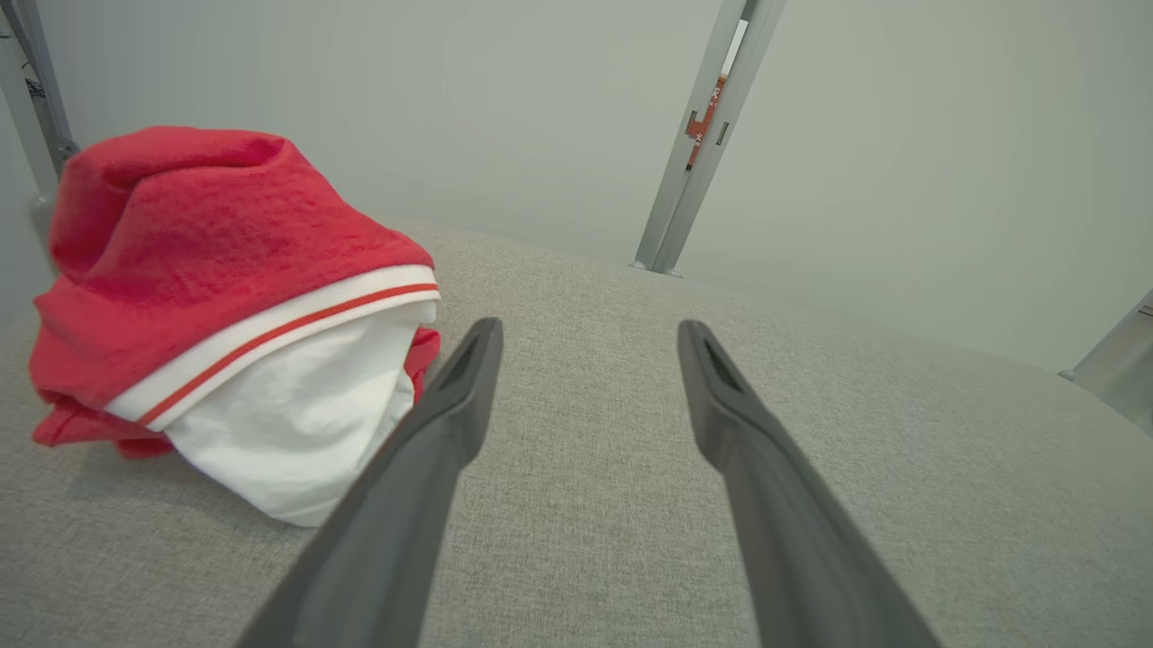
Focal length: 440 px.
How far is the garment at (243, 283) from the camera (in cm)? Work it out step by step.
True size ≈ 12.9 cm
Opposite edges: (189, 458), (288, 141)
Size in pixels = √((288 − 189)² + (458 − 141)²) = 332 px
Depth = focal length × true size ÷ size in pixels = 440 × 12.9 ÷ 332 = 17.1 cm
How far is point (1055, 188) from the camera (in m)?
0.703
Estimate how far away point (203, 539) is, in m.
0.172
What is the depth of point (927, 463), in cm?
30.4
